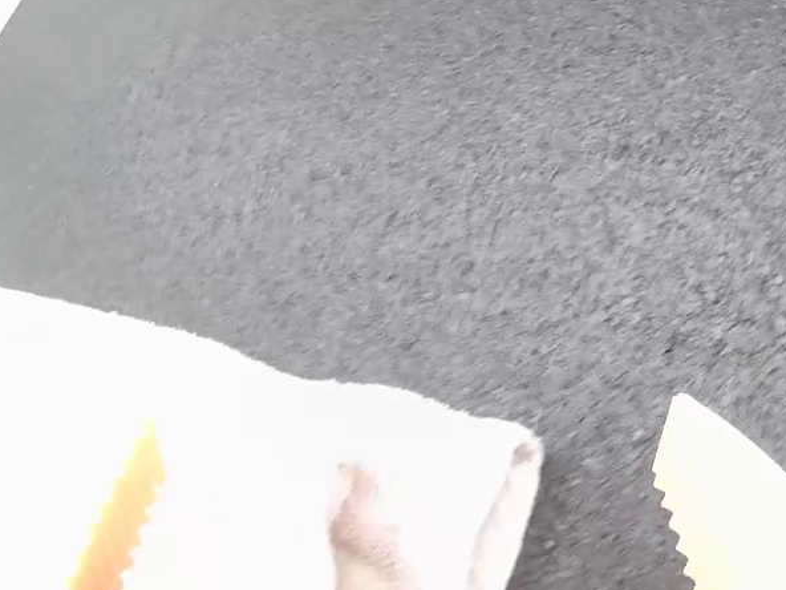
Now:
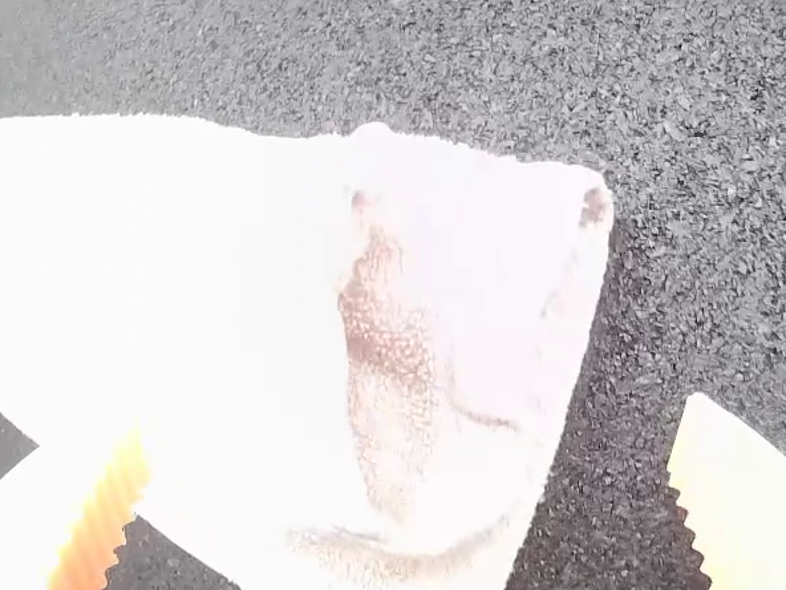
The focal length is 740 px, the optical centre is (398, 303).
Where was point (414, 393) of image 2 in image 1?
[390, 581]
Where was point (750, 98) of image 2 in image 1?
[663, 349]
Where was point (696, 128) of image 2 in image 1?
[615, 377]
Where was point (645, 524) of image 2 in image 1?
out of view
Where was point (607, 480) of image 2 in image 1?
out of view
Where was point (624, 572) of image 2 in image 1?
out of view
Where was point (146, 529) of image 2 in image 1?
out of view
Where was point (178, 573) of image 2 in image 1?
out of view
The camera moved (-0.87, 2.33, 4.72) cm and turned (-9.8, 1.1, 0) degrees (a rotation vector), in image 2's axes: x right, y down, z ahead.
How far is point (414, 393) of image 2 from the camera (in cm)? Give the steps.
Same point in image 1: (390, 581)
Lens distortion: too large to triangulate
Depth by eye ≈ 14.7 cm
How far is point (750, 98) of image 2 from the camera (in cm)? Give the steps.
Same point in image 1: (663, 349)
Lens distortion: too large to triangulate
Depth by eye ≈ 12.8 cm
